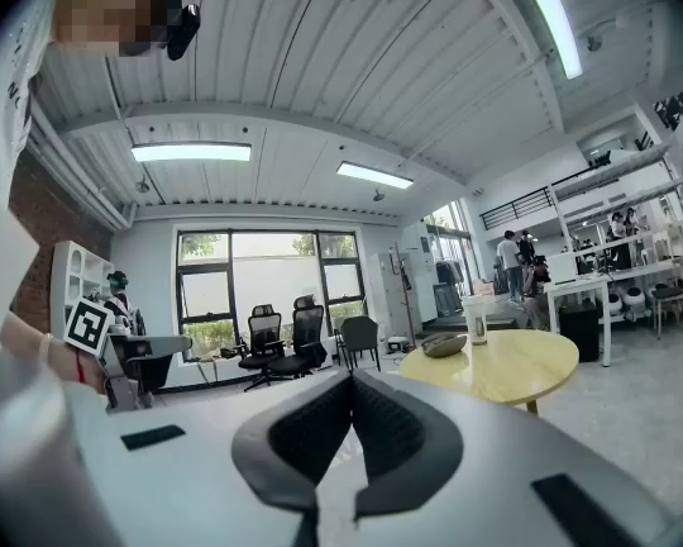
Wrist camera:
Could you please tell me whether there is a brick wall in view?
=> Yes, there is a brick wall on the left side.
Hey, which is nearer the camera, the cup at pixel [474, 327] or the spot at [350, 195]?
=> The cup at pixel [474, 327].
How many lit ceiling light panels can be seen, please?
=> There are three lit ceiling light panels.
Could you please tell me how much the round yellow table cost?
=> I'm sorry, but I can't tell the table's price from the photo.
